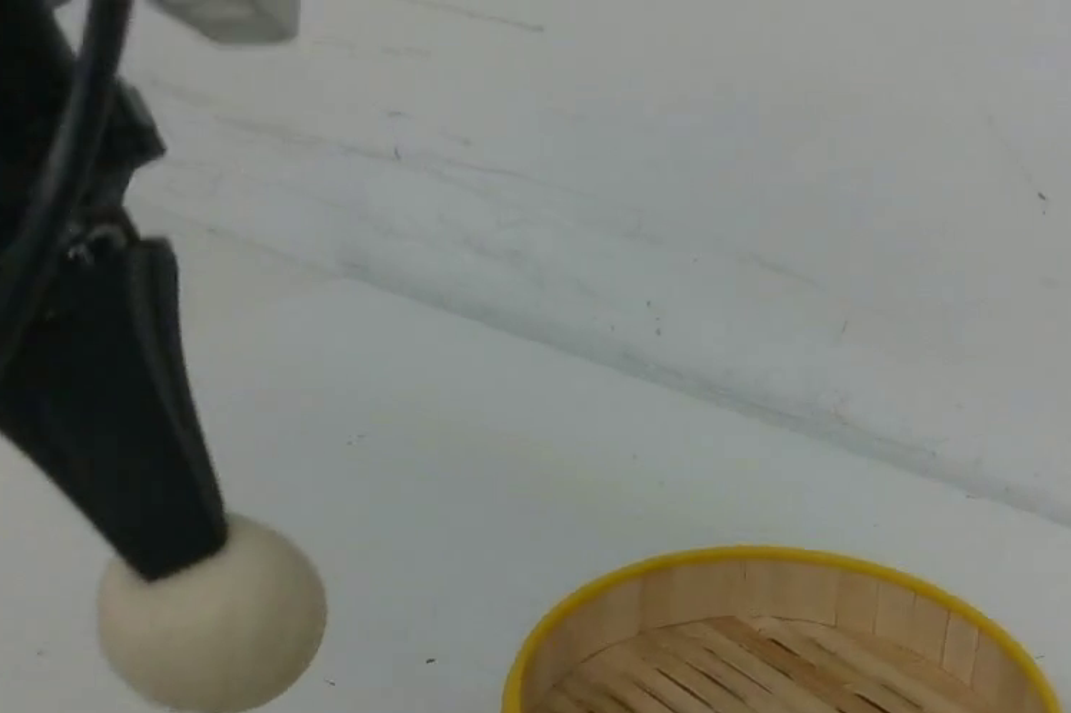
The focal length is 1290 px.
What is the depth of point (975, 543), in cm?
77.2
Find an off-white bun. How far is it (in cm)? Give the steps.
Location: (211, 634)
Edges: (193, 565), (245, 709)
Span in pixels = sqrt((245 - 193)^2 + (709 - 565)^2) = 153 px
Actual span: about 4.0 cm
Distance from the camera = focal length * actual span / span in pixels = 1290 * 4.0 / 153 = 33.7 cm
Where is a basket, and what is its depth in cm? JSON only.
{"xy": [765, 692], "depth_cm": 59.8}
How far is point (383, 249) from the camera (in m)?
1.111
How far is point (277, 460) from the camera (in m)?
0.834
